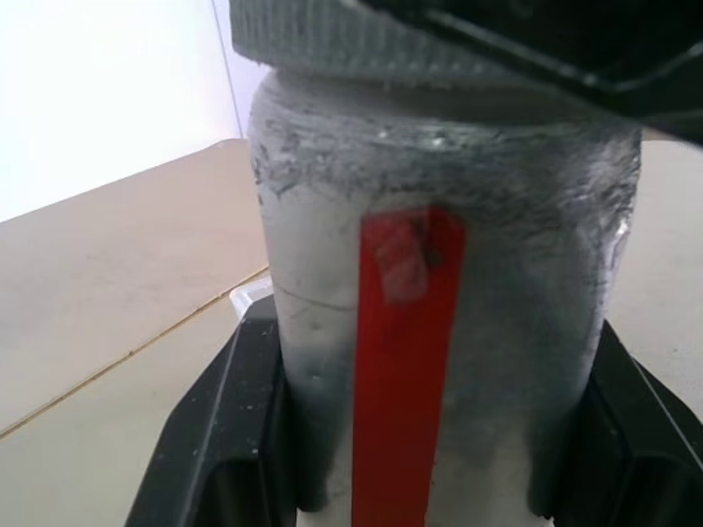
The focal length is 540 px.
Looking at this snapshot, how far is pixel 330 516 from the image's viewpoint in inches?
2.83

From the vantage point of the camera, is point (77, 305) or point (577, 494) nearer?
point (577, 494)

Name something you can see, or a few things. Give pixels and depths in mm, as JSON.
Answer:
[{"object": "jar", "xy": [433, 339], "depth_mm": 56}]

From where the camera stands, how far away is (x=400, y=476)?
6.2cm

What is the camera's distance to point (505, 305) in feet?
0.18

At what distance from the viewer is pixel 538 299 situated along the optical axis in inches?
2.18

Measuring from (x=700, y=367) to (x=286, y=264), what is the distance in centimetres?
23.1

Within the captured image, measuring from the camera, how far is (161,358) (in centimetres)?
30.3

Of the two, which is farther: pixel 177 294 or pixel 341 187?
pixel 177 294

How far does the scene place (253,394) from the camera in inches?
2.53

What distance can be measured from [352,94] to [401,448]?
0.04 m

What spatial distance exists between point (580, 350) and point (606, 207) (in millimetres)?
16

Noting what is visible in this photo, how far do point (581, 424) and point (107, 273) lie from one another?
0.43 meters

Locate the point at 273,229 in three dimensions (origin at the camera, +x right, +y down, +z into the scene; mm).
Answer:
(-9, -4, 61)

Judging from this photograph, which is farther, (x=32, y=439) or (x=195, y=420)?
(x=32, y=439)

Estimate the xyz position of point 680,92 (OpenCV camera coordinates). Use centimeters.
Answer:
(3.0, -1.6, 4.9)

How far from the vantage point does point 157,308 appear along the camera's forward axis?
0.36 meters

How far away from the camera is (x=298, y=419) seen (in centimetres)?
6.8
